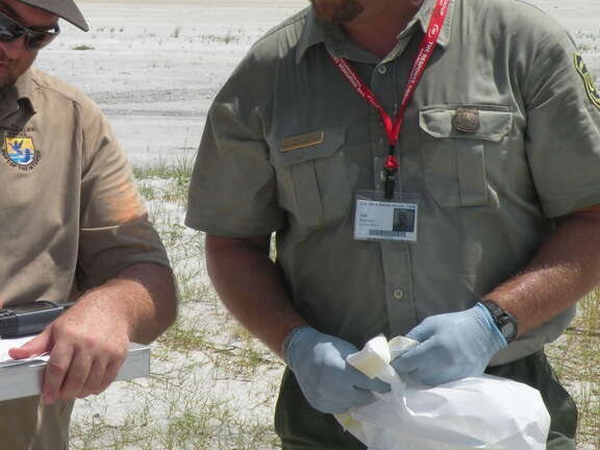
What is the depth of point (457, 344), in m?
3.51
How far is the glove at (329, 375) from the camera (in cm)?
355.0
